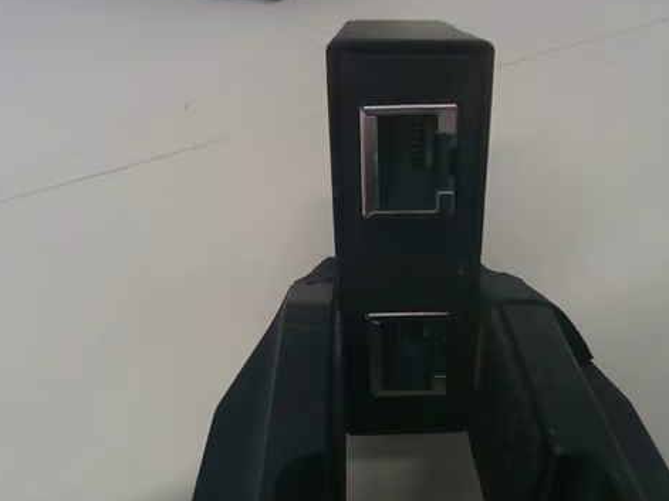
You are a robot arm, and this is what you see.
1. How far is the small matte-black box at (409, 173) from me, looking through this camera?
about 72 mm
2. What distance separates the surface at (235, 437) from the camera?
about 62 mm
3. Looking at this photo, what's the depth of the surface at (583, 403)?
about 61 mm
4. How far does the camera sit from the surface at (381, 207)?
about 73 mm
5. Give the depth of the surface at (547, 365) relative to the camera.
about 65 mm
6. How far off is the surface at (203, 141) from whoever took this picture?
about 170 mm
7. How far is the surface at (91, 193) from me, looking through this camera?
about 159 mm
8. What is the true 3D distance from the surface at (439, 115) to the small matte-black box at (409, 173)?
about 8 mm
